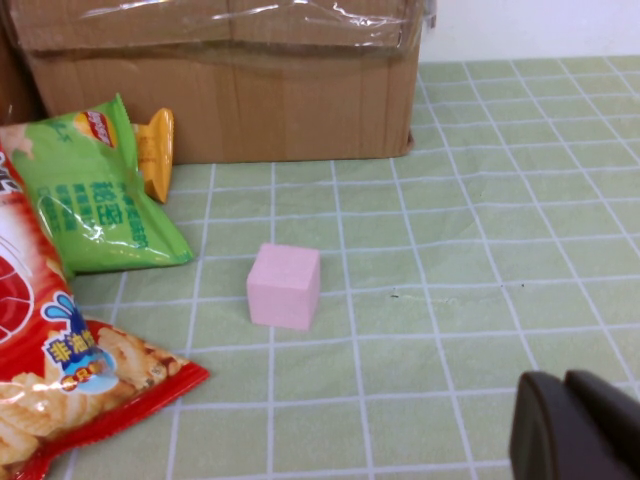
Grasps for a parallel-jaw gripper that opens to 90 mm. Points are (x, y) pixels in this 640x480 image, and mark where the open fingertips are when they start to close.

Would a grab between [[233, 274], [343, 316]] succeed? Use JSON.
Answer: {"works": true}

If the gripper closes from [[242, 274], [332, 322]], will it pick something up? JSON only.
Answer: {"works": true}

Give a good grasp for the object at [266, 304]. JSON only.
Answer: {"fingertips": [[238, 290], [331, 305]]}

